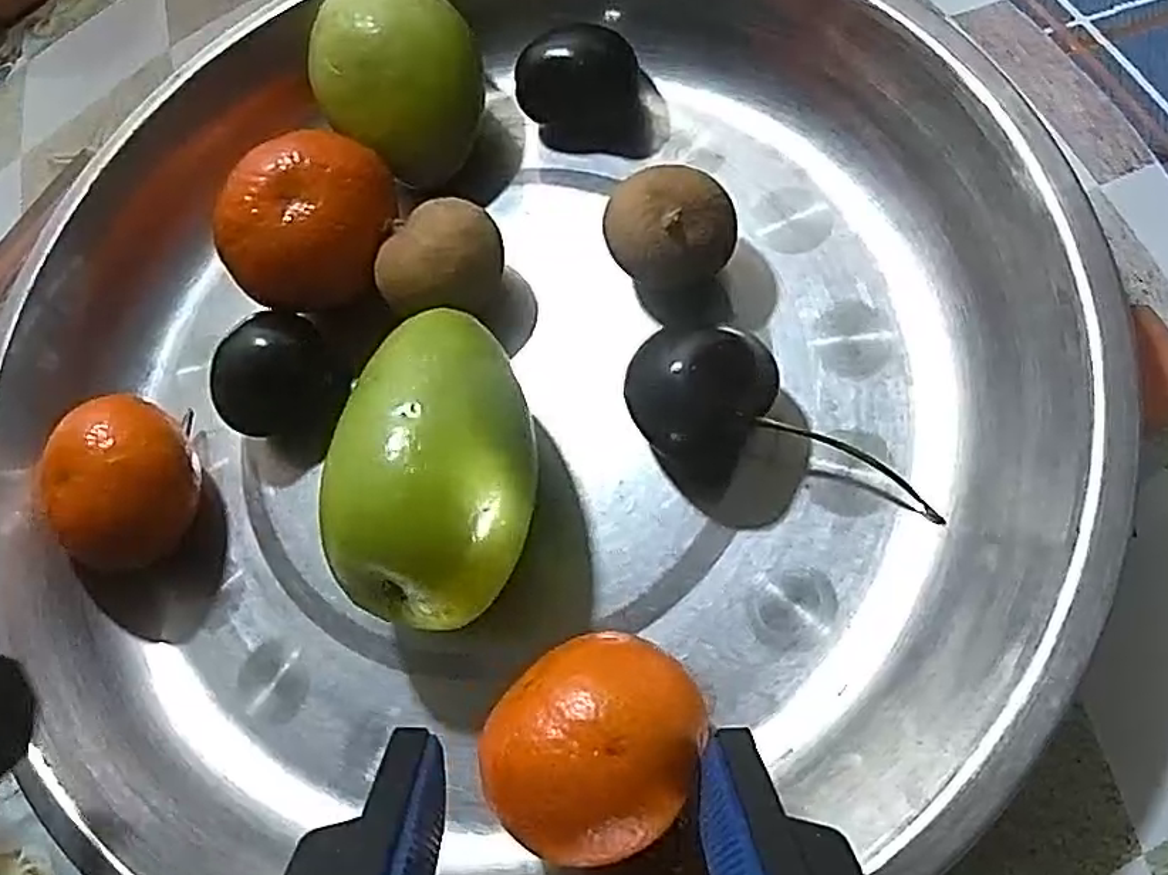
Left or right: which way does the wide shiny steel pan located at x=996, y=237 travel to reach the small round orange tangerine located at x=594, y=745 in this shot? Left.
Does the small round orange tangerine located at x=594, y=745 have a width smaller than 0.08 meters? Yes.
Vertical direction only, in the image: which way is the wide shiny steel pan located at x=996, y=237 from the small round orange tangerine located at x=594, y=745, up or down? Up.
